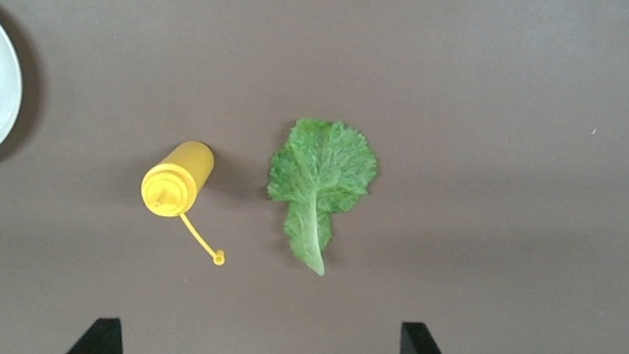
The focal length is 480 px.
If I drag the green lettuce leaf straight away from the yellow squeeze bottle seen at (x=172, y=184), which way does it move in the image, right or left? right
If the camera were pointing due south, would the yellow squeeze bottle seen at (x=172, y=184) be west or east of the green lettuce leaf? east
